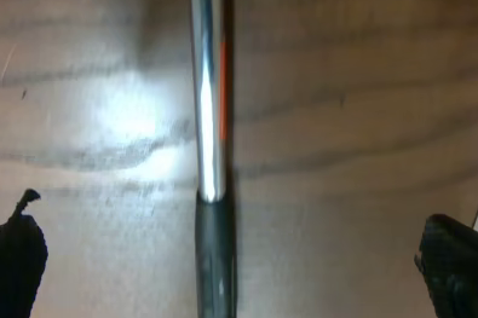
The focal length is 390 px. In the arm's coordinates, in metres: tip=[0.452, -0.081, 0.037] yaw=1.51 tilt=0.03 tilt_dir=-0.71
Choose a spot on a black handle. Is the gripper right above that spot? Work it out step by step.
Black handle: at (214, 219)
Where the gripper would land: (231, 151)
Error right in the picture ≈ -0.005 m
Error up in the picture ≈ -0.028 m
Picture right, in the arm's axes = (cos(yaw), sin(yaw)) = (cos(1.51), sin(1.51)) = (0.061, 0.998)
Picture up, in the arm's axes = (-sin(yaw), cos(yaw)) = (-0.998, 0.061)
Move = error right · picture right + error up · picture up = -0.005 · (0.061, 0.998) + (-0.028) · (-0.998, 0.061) = (0.028, -0.007) m
New position = tip + move = (0.452, -0.081) + (0.028, -0.007) = (0.480, -0.088) m
Distance to move = √(0.028² + (-0.007)²) = 0.029 m
Lined up (within 0.02 m)? 0.029 ≥ 0.02, so no
